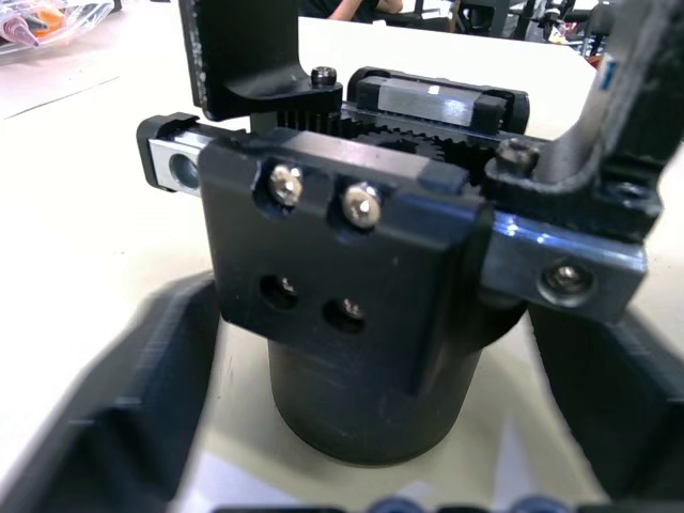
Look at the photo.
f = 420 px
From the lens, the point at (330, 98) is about 0.082 m away.
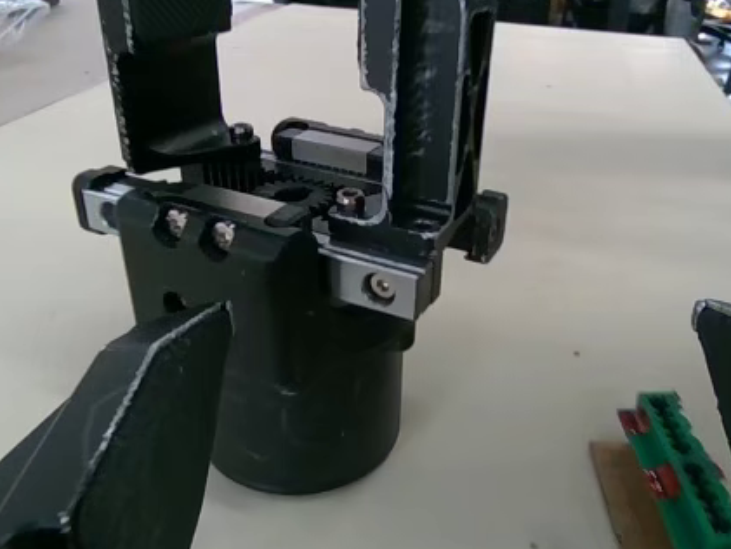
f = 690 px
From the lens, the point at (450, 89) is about 0.107 m away.
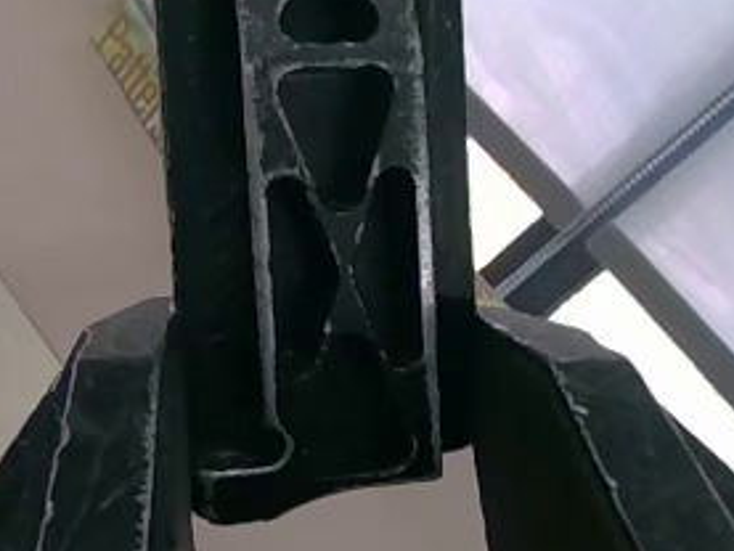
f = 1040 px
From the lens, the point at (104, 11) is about 0.579 m away.
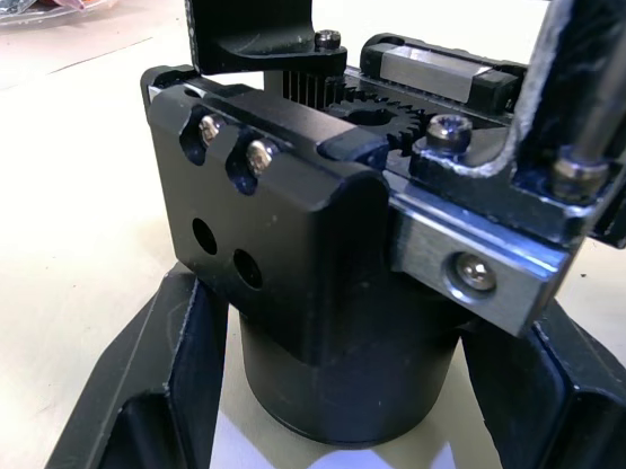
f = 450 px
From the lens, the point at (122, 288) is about 0.123 m away.
